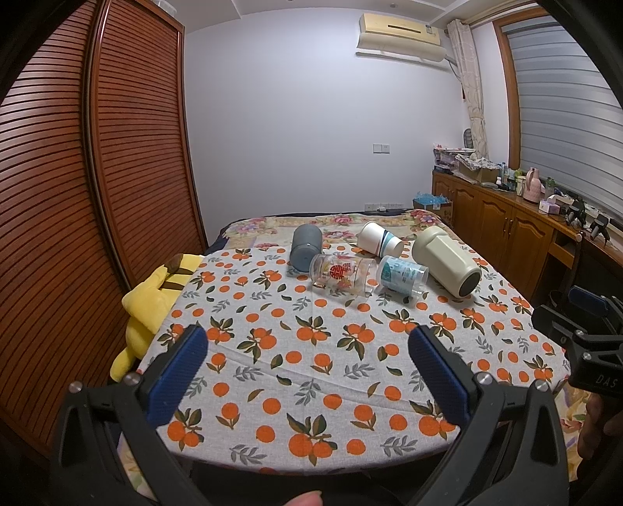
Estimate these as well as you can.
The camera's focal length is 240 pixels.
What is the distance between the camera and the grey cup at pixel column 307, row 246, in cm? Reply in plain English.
The depth of the grey cup at pixel column 307, row 246 is 45.8 cm.
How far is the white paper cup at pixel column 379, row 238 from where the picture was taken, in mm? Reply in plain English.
Measured from the camera, the white paper cup at pixel column 379, row 238 is 495 mm away.
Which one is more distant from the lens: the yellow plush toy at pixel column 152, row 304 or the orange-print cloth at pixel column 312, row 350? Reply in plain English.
Depth comparison of the yellow plush toy at pixel column 152, row 304 and the orange-print cloth at pixel column 312, row 350: the farther is the yellow plush toy.
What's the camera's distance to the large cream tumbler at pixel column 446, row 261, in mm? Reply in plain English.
The distance from the camera to the large cream tumbler at pixel column 446, row 261 is 378 mm.
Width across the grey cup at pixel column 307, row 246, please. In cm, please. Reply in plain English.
For the grey cup at pixel column 307, row 246, the width is 6.2 cm.
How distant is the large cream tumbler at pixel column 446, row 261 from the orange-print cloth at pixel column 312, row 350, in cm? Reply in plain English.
A string stretched from the orange-print cloth at pixel column 312, row 350 to the large cream tumbler at pixel column 446, row 261 would measure 27.9 cm.
